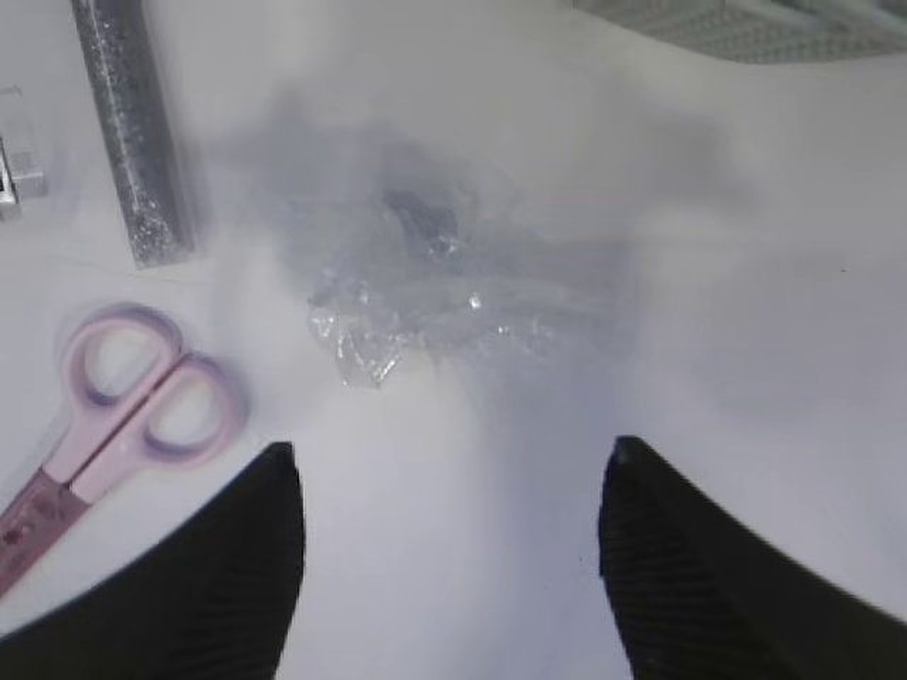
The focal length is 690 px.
Give the two-axis move, ignoring depth, that centers the gripper on the silver glue pen. A rough figure will do. Spell it out.

Left by eighty-five millimetres / up by thirty-eight millimetres

How far should the hand move laterally to line up with the crumpled plastic sheet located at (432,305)? A rough figure will do. Spell it out.

Left by three millimetres

I need to know whether the pink scissors is less than 280 millimetres from the hand's fingertips. Write 1 for yes and 0 for no.

1

Along the approach vector, what's the offset from the TCP to the crumpled plastic sheet? A rough figure will do. Spell it out.

Ninety-seven millimetres

